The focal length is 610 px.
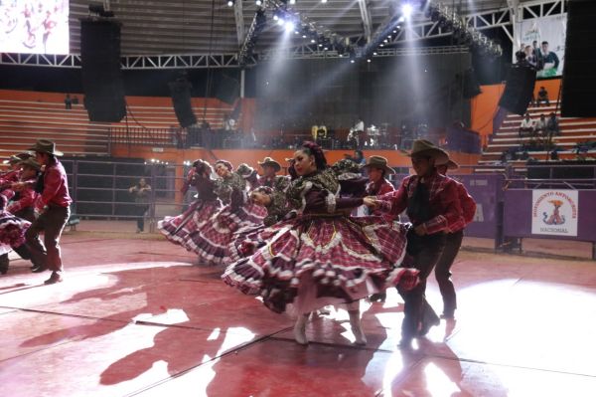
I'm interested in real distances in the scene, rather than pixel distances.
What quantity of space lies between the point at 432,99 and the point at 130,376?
22.9m

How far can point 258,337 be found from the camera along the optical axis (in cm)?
485

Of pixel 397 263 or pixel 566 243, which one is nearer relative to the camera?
pixel 397 263

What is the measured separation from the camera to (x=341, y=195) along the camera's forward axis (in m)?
4.86

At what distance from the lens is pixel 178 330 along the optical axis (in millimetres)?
4988

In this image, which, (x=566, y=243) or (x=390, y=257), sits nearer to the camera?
(x=390, y=257)

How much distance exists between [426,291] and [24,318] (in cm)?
443

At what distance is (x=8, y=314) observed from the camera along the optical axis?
18.2 feet

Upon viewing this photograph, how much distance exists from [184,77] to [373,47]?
8.04 meters

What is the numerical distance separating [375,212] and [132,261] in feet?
18.3

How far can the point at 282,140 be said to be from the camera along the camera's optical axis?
2267 centimetres

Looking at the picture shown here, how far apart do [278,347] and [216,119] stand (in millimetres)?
23613

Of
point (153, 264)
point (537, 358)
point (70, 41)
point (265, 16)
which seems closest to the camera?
point (537, 358)

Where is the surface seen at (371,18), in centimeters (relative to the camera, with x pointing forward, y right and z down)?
(2458, 293, -721)

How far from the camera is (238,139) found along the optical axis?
72.1ft

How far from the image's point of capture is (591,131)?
20875 millimetres

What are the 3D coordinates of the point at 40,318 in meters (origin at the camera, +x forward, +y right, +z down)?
(5.39, -2.27, 1.06)

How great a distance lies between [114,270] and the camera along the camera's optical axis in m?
8.50

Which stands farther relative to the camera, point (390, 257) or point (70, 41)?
point (70, 41)

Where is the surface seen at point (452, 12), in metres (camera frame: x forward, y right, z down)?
(20.62, 5.20, -6.25)

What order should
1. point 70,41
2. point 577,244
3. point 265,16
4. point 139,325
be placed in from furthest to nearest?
point 70,41 > point 265,16 > point 577,244 > point 139,325

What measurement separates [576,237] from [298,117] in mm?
16840

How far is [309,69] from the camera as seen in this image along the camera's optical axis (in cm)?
2656
